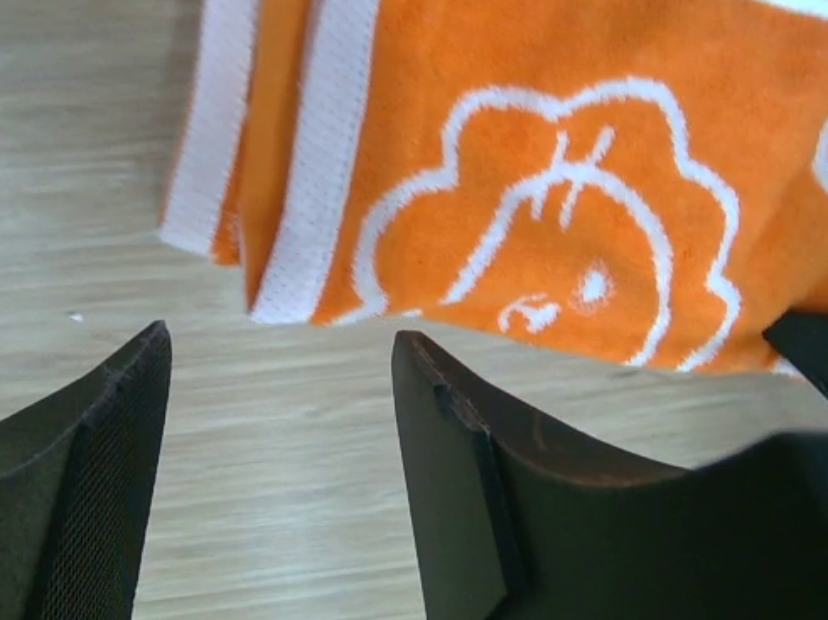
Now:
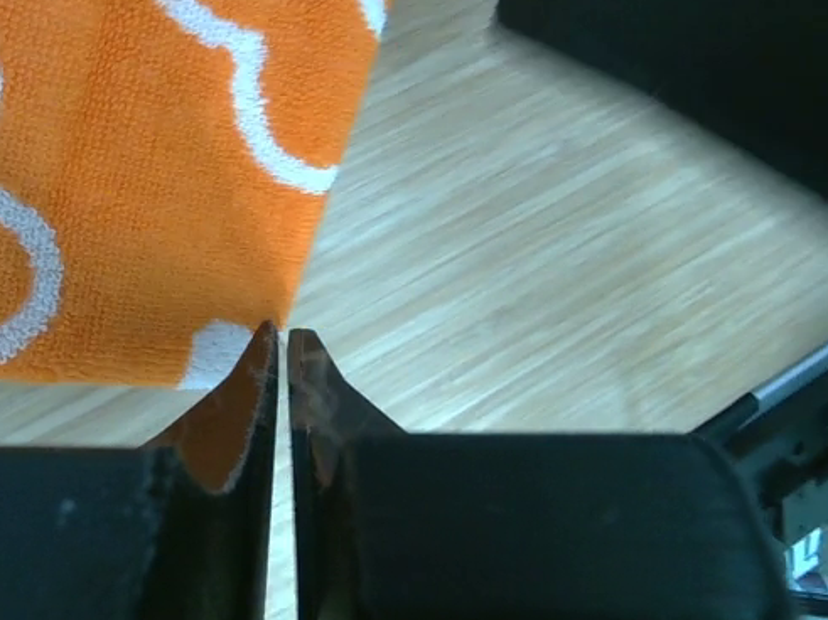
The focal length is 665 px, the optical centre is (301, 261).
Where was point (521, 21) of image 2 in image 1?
moved
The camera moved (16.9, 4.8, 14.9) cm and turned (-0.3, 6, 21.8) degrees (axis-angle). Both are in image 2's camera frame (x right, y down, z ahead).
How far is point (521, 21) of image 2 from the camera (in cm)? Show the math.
Same point in image 1: it moved, so can't triangulate
Depth ≈ 10.7 cm
